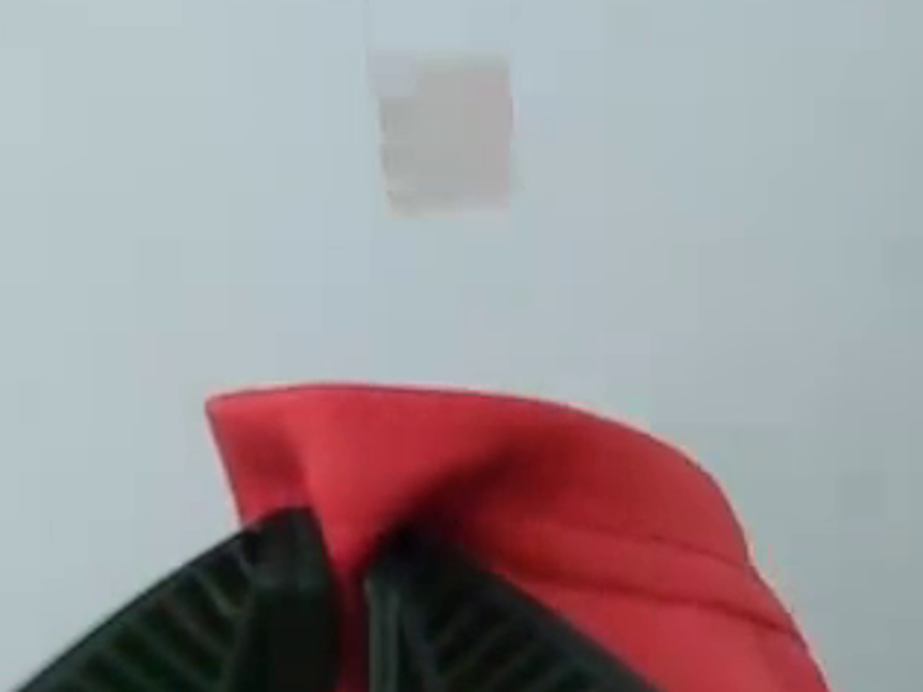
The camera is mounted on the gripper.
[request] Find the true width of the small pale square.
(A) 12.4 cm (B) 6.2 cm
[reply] B
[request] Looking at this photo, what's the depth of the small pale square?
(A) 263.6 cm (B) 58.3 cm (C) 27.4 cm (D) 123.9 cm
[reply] B
